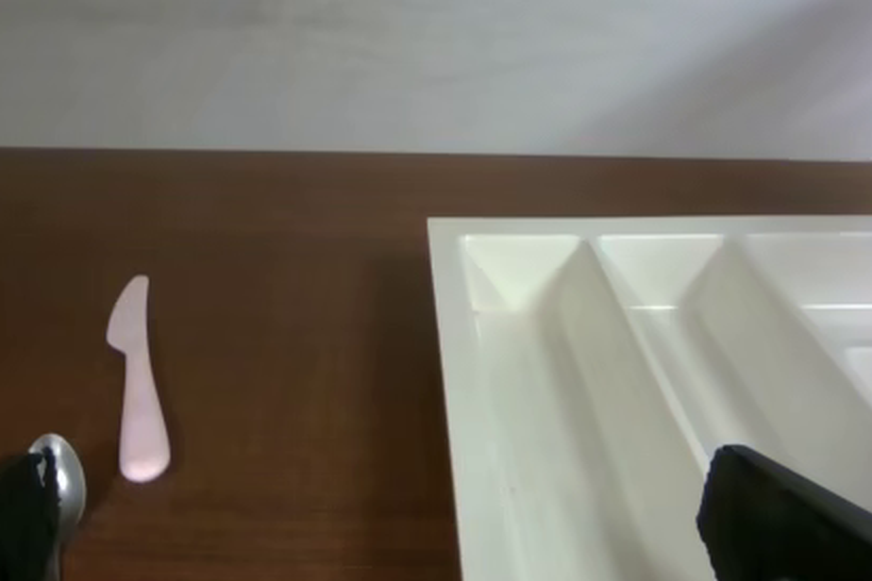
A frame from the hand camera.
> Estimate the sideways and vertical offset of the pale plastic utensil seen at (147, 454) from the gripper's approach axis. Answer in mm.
Shift 105 mm left and 147 mm down.
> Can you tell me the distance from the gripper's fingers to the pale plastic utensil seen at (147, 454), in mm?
It's 244 mm.
